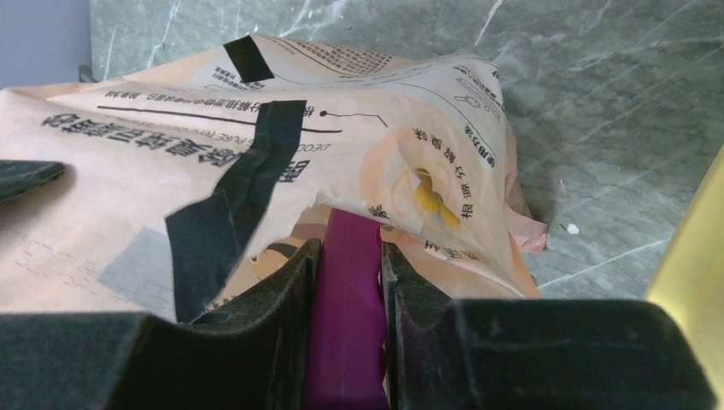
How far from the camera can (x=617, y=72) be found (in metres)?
0.200

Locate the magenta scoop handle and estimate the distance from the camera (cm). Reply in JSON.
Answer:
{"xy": [348, 299], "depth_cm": 10.9}

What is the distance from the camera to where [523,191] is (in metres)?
0.246

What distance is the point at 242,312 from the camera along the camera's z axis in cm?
7.6

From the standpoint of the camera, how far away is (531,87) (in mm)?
225

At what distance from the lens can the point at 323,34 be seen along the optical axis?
29.8cm

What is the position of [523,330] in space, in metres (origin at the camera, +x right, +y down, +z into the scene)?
(0.014, 0.011, 0.033)

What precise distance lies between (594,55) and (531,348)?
22.5 cm

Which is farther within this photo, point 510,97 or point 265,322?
point 510,97

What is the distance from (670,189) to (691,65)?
64 millimetres

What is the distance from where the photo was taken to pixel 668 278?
0.472 ft

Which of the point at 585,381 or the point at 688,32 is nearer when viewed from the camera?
the point at 585,381

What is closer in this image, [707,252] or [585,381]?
[585,381]

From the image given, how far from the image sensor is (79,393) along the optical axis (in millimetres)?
29

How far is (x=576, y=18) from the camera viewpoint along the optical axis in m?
0.203

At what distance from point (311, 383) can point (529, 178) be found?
0.204m

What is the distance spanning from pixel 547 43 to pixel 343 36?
14.9 centimetres

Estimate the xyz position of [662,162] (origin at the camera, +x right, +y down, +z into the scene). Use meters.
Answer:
(0.161, -0.022, 0.200)
